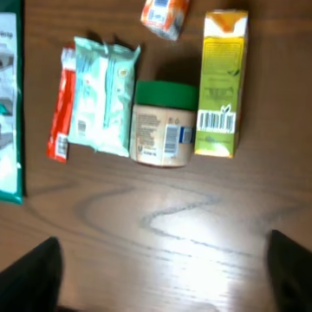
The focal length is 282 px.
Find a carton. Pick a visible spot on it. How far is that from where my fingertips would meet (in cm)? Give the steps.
Where the fingertips would meet: pixel (158, 257), depth ≈ 9.5 cm
Carton: pixel (220, 82), depth ≈ 25.4 cm
Ahead = object depth − fingertip depth = 25.4 − 9.5 = 15.9 cm
Right of the fingertips ≈ 5.6 cm
Down from the fingertips ≈ -10.0 cm
Total distance = √(ahead² + right² + down²) = √(15.9² + 5.6² + (-10.0)²) = 19.6 cm
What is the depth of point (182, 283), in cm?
36.2
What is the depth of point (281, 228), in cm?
31.5
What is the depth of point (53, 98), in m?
0.374
